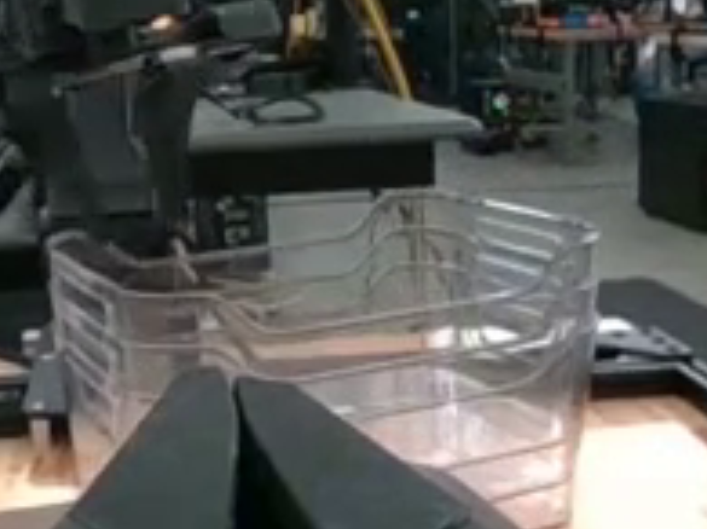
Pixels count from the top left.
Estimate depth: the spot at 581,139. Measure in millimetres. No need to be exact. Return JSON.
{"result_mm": 5805}
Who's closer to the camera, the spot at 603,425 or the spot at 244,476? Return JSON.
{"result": "spot at 244,476"}
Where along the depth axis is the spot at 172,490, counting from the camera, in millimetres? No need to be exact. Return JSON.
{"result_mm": 78}
